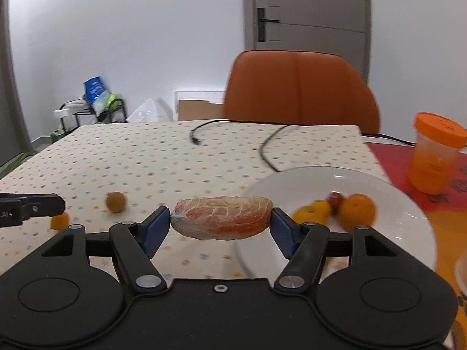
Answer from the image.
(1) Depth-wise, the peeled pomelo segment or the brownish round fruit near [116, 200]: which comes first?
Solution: the peeled pomelo segment
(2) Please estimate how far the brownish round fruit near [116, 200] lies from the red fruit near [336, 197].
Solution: 259 mm
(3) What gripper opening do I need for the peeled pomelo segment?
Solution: 24 mm
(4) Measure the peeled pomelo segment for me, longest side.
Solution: 53 mm
